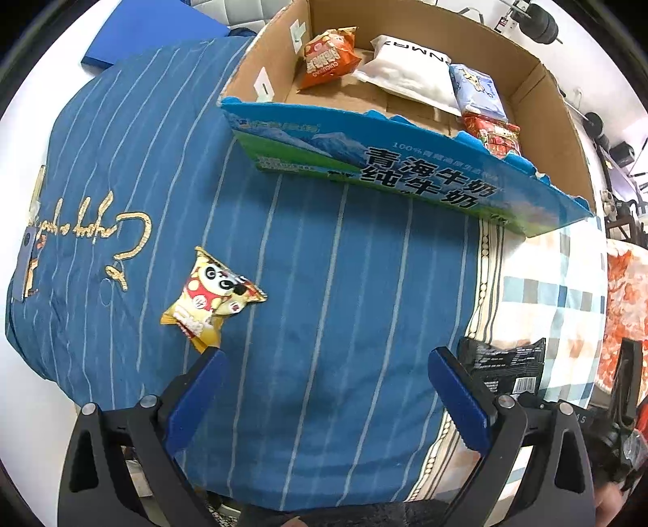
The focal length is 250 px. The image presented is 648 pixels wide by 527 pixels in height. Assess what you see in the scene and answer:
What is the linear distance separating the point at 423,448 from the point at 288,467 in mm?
150

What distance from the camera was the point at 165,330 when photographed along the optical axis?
221 mm

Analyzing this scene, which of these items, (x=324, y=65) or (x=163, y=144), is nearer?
(x=324, y=65)

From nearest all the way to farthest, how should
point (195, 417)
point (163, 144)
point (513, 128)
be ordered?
point (195, 417), point (513, 128), point (163, 144)

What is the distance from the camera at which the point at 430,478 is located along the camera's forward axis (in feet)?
0.684

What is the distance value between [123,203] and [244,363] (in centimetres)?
25.4

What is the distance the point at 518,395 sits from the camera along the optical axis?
20.4 cm

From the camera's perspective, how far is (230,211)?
23.1 centimetres

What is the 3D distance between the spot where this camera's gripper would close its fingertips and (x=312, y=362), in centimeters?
10.1

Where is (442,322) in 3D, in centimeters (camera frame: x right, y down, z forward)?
(11.4, 4.6, 22.3)

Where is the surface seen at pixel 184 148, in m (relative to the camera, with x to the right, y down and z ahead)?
(-0.171, -0.155, 0.236)

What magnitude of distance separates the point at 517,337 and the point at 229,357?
0.318 meters

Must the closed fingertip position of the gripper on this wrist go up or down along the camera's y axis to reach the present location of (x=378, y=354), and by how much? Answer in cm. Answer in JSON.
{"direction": "down", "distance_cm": 3.8}

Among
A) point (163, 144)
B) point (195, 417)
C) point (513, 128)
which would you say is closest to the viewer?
point (195, 417)

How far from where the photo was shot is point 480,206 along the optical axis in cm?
19.8

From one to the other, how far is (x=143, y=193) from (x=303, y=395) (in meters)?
0.294

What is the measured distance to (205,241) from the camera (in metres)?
0.229

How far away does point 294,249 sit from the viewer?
22.8 centimetres

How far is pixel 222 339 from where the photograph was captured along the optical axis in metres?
0.221

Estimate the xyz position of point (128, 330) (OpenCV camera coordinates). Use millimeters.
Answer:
(-233, 63, 219)

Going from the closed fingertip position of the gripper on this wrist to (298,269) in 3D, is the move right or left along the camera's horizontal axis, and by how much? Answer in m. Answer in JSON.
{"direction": "left", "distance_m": 0.025}

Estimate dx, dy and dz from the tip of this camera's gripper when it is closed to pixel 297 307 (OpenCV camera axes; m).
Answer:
(-0.026, -0.007, 0.094)

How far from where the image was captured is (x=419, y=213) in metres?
0.230

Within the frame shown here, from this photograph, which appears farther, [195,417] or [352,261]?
[352,261]

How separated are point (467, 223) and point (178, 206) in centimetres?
31.3

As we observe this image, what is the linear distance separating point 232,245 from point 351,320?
0.134m

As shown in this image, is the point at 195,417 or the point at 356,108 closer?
the point at 195,417
